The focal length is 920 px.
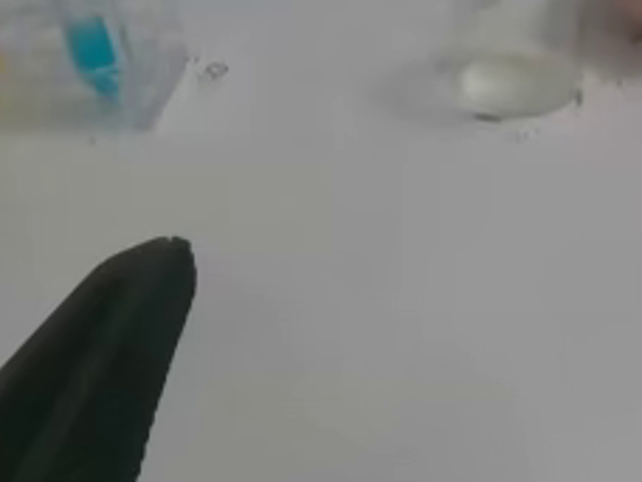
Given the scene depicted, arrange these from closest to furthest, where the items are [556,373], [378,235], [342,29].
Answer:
[556,373]
[378,235]
[342,29]

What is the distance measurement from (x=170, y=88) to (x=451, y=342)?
0.876 feet

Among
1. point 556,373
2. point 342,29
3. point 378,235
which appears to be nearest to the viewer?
point 556,373

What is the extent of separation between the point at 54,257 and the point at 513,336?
0.719ft

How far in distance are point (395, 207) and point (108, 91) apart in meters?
0.183

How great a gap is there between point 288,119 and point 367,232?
11.5 cm

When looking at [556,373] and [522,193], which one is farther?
[522,193]

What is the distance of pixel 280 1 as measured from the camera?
63.9 centimetres

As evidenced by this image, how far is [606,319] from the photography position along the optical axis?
364mm

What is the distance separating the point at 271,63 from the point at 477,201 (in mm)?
190

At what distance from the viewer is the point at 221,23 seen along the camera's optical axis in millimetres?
622

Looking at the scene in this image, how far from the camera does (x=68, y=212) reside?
0.473 m

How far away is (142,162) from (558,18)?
23.6cm

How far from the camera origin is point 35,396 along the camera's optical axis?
0.304ft

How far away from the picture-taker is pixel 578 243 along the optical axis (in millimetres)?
404

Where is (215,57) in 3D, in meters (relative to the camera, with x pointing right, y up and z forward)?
(-0.062, 0.111, 0.587)

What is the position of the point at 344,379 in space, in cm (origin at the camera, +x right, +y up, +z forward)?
(1.0, -5.5, 36.0)

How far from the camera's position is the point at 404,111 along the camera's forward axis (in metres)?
0.509

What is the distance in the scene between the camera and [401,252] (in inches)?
16.34

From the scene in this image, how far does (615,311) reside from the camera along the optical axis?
0.367 metres

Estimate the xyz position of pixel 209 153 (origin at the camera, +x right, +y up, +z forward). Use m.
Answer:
(-0.056, 0.045, 0.500)

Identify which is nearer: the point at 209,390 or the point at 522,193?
the point at 209,390
